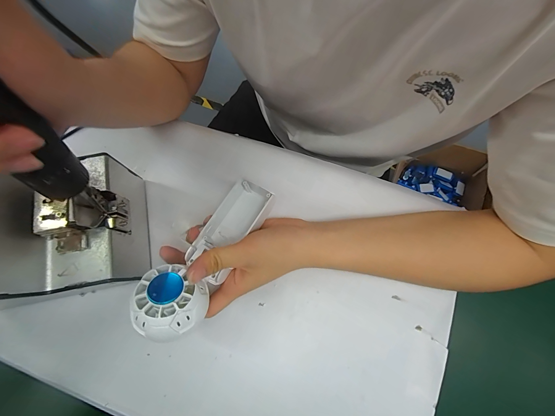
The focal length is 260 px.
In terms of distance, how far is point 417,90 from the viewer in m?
0.23

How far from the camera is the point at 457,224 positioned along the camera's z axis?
252 mm

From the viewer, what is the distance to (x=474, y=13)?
15.9 centimetres

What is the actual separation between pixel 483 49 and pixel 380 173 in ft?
1.25

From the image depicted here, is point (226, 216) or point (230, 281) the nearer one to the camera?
point (230, 281)

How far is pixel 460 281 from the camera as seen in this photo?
9.49 inches

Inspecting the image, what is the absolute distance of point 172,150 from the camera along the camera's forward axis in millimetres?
335

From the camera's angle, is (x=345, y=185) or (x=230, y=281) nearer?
(x=230, y=281)

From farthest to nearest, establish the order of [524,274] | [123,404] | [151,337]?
[123,404] → [524,274] → [151,337]

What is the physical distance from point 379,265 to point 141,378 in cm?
27.4

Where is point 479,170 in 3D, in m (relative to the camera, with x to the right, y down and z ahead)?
(0.718, -0.132, 0.911)

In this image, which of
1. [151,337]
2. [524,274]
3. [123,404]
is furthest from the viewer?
[123,404]

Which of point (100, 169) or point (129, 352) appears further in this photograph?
point (129, 352)

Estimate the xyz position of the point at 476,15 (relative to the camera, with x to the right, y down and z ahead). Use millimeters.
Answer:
(124, -120, 159)

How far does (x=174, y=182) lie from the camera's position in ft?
1.09

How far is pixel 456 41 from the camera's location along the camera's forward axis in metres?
0.18

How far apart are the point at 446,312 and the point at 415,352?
58mm

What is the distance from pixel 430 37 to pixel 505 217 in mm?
169

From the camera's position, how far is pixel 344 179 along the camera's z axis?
13.10 inches

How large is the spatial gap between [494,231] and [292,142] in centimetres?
32.6

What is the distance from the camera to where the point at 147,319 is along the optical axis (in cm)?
19.5

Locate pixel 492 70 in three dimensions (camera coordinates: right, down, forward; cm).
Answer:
(14.8, -9.5, 17.7)

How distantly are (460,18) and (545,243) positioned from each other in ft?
0.63
